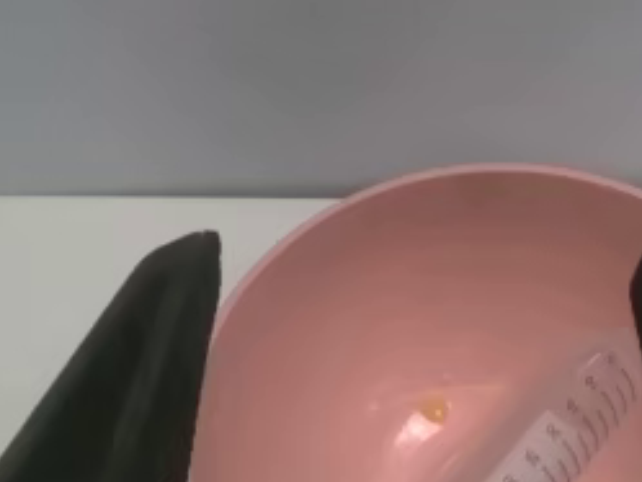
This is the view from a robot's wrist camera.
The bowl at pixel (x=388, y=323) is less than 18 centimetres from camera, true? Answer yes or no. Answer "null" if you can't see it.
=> no
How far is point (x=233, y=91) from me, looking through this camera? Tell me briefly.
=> Close to 29.9 centimetres.
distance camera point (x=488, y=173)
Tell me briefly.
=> 22.8 centimetres.
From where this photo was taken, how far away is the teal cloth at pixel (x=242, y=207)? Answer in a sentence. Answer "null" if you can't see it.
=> null
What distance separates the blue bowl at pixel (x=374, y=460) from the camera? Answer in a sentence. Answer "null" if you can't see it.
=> null
